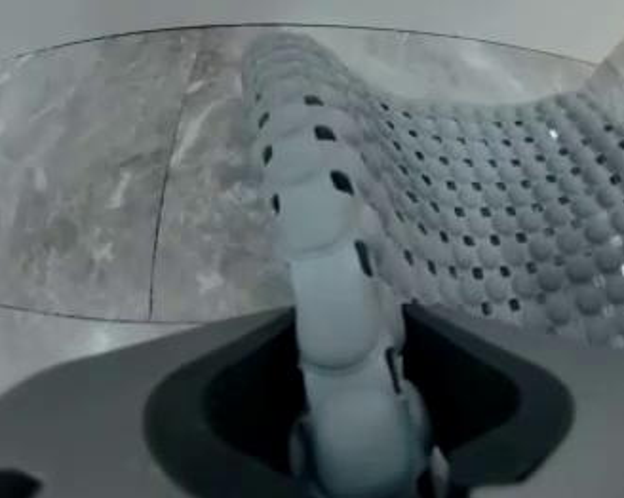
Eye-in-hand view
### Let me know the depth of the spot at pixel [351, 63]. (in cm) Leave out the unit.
27.4

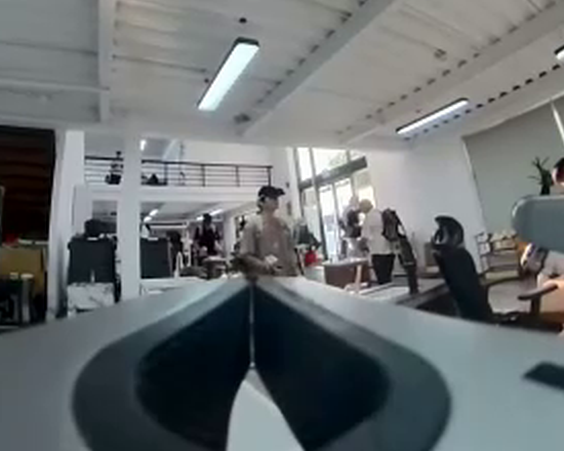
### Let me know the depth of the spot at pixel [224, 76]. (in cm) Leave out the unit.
226.3

